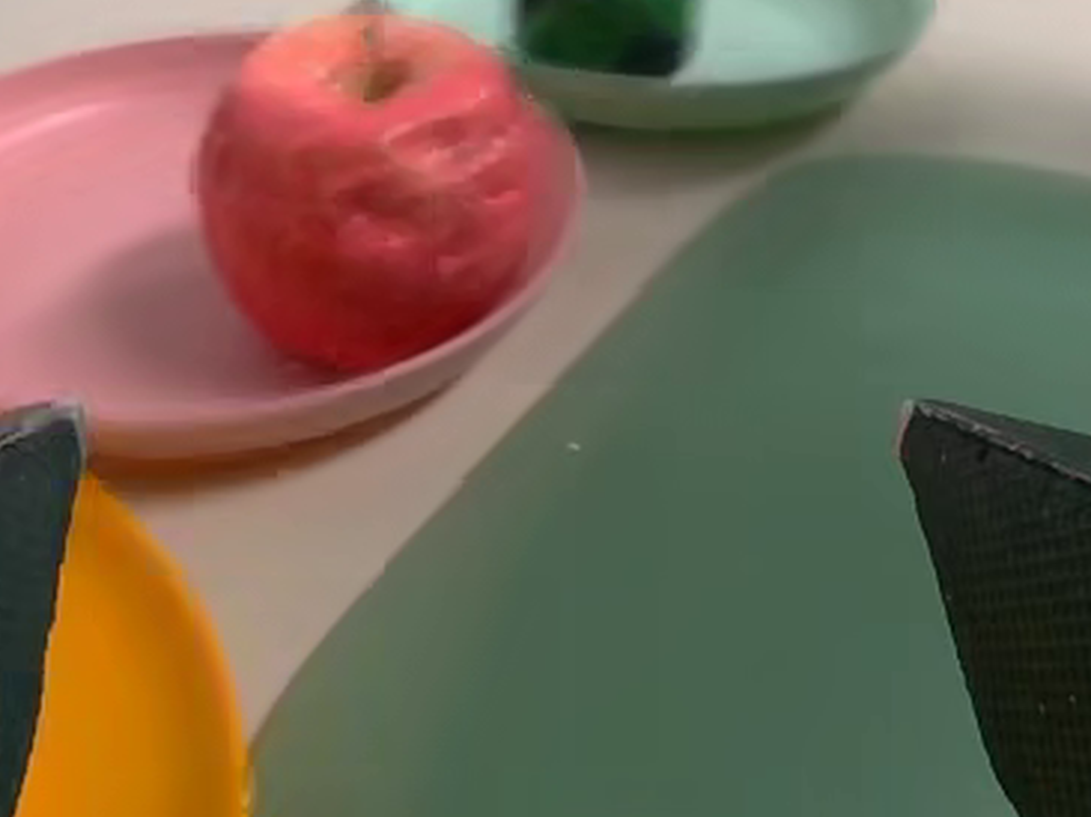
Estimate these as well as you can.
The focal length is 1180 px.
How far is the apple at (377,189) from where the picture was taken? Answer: 23.6 centimetres from the camera.
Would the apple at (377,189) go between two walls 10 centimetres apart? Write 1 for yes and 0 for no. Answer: 1
